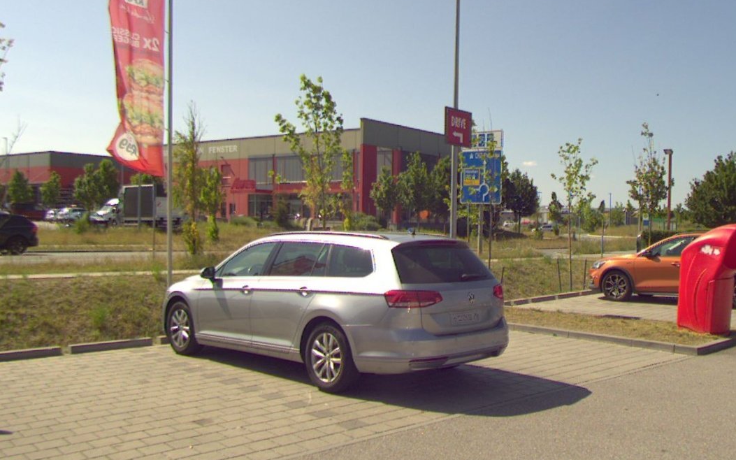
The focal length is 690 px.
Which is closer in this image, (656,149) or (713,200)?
(656,149)

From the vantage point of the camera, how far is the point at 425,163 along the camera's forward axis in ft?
220

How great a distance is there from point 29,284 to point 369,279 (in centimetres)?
1206

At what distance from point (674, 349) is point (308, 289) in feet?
15.9

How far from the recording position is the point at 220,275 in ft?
26.4

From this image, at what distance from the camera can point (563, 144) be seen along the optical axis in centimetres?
2392

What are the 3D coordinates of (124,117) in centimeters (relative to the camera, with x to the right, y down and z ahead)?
(-474, -214, 1397)

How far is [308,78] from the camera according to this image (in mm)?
15624

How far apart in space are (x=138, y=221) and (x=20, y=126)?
1588 inches

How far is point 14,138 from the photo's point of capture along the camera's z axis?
38.9 feet

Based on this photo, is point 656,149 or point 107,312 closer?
point 107,312

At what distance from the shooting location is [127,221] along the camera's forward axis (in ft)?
181

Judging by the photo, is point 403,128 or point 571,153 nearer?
point 571,153

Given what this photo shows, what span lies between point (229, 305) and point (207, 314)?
486 millimetres

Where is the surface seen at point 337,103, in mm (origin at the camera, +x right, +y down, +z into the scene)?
(-676, -2782, 15980)

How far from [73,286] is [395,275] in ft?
40.2

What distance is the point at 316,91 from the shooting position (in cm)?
1563

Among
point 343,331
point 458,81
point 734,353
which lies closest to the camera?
point 343,331

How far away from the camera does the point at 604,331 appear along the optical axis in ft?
31.6

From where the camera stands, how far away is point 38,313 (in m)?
14.8

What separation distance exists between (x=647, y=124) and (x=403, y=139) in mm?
48572

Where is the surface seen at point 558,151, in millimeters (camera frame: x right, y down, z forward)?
(6740, -2683, 24092)

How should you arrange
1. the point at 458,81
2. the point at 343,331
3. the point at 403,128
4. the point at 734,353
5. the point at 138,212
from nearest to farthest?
the point at 343,331
the point at 734,353
the point at 458,81
the point at 138,212
the point at 403,128
